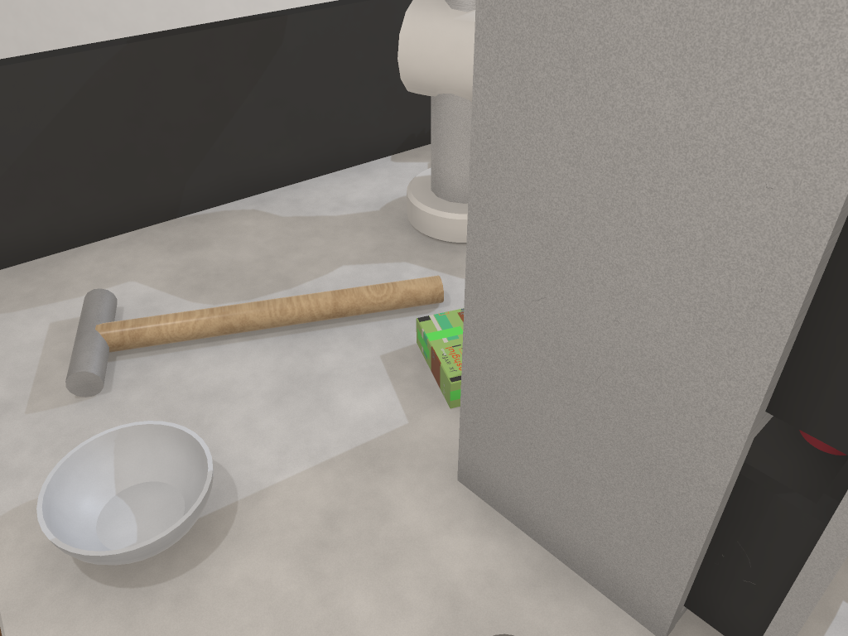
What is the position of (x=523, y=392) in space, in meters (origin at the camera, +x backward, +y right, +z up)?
(-0.389, 0.055, -0.041)

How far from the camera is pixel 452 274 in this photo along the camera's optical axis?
2.236 ft

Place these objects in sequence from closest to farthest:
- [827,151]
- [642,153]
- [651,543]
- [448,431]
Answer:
[827,151]
[642,153]
[651,543]
[448,431]

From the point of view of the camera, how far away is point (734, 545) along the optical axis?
353 millimetres

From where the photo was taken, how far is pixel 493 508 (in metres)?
0.468

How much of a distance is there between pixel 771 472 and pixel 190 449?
1.279 ft

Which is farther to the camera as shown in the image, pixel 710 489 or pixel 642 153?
pixel 710 489

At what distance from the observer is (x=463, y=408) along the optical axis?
1.449ft

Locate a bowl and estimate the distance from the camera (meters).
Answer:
[127, 493], 0.475 meters

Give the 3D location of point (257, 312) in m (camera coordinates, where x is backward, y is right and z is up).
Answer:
(-0.599, -0.141, 0.005)

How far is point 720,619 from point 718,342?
19.0 centimetres

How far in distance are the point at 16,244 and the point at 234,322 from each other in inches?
10.40

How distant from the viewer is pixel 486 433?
435 mm

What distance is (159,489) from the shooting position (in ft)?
1.568

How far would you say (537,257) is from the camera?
0.335 m

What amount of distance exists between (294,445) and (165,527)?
4.00 inches

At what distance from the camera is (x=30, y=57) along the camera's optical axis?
2.036 ft

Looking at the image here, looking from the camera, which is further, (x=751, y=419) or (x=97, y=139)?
(x=97, y=139)
